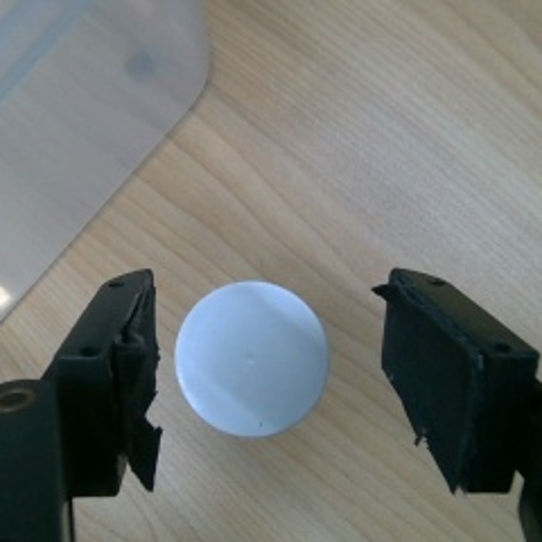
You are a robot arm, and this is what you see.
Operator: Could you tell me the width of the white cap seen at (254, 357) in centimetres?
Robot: 3.9 centimeters.
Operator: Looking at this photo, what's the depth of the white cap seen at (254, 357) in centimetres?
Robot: 12.5 centimeters.
